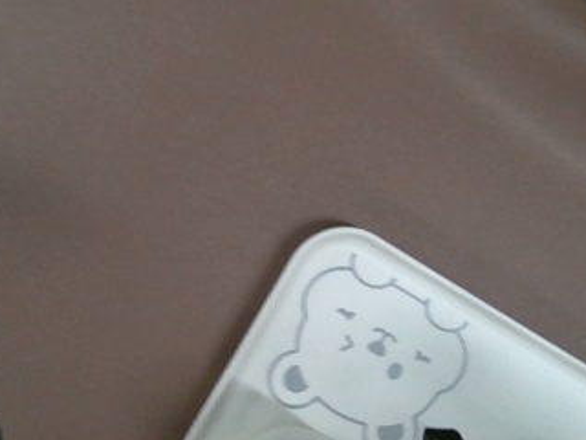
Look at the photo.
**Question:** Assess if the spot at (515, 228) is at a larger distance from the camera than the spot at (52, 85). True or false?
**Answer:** true

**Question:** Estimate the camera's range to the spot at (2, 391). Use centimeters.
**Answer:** 35.8

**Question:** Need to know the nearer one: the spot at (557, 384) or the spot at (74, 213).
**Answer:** spot at (74, 213)

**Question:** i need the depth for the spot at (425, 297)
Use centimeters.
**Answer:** 40.0

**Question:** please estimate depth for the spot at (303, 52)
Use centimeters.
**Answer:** 38.1

